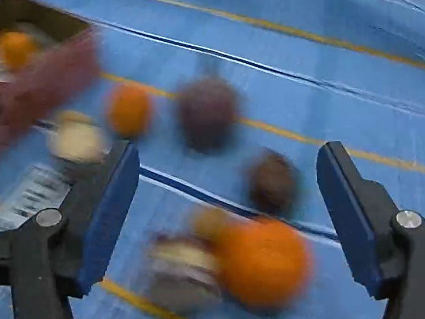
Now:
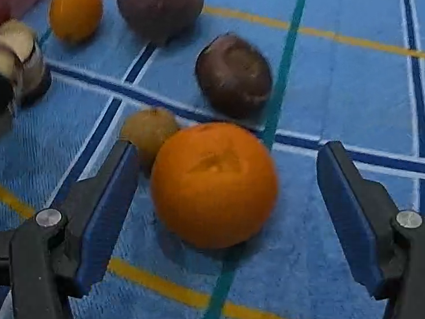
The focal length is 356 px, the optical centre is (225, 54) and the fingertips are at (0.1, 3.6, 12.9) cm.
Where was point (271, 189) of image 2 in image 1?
[302, 265]
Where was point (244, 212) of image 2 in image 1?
[282, 279]
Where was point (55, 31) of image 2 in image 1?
[112, 126]
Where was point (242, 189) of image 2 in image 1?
[283, 264]
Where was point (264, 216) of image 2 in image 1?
[297, 284]
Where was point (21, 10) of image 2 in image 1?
[68, 94]
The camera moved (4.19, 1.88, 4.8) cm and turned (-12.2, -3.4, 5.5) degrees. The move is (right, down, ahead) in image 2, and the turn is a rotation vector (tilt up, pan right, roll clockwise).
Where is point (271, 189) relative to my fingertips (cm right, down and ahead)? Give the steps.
Same point in image 1: (302, 265)
Lens distortion: too large to triangulate
Estimated depth ≈ 11.7 cm
Right of the camera ≈ 1.6 cm
Down from the camera ≈ 4.7 cm
From the fingertips = (right, down, depth) - fingertips = (1.6, 4.7, 11.7) - (0.1, 3.6, 12.9) = (1.5, 1.1, -1.2) cm
Is that point where the fingertips would close? yes
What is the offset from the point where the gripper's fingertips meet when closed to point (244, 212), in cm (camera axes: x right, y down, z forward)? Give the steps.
Same point in image 1: (282, 279)
Lens distortion: too large to triangulate
Estimated depth ≈ 11.0 cm
Right of the camera ≈ 0.6 cm
Down from the camera ≈ 5.2 cm
From the fingertips = (right, down, depth) - fingertips = (0.6, 5.2, 11.0) - (0.1, 3.6, 12.9) = (0.5, 1.6, -1.9) cm
Is that point where the fingertips would close? maybe
